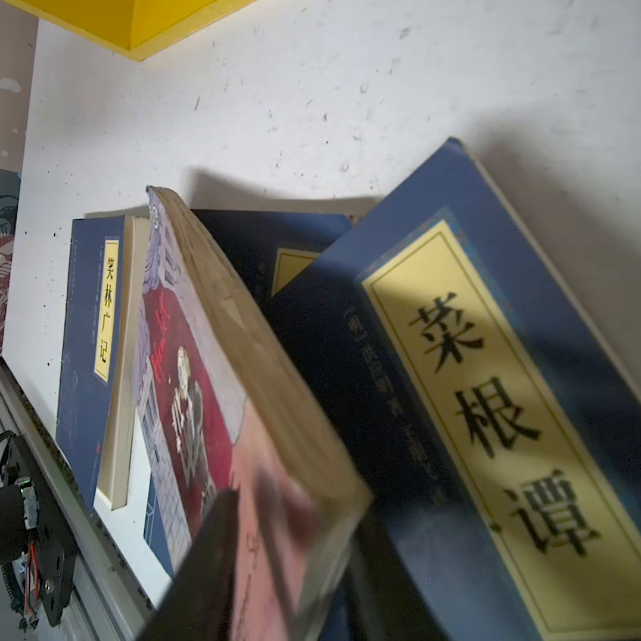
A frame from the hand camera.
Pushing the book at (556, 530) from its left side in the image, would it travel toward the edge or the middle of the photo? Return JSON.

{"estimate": "the edge"}

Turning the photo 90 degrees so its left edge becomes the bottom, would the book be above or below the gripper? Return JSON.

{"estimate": "above"}

